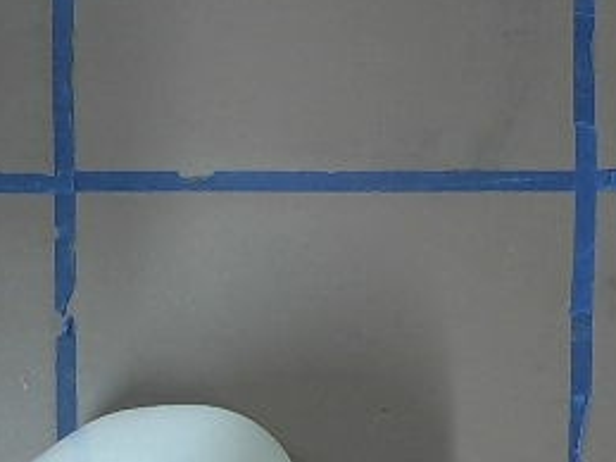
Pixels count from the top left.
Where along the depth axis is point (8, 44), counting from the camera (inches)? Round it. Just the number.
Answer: 21
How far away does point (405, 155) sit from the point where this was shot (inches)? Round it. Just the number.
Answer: 20
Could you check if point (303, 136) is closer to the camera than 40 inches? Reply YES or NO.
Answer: YES
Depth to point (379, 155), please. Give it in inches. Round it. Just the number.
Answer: 20
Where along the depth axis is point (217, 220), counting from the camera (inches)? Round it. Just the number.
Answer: 21
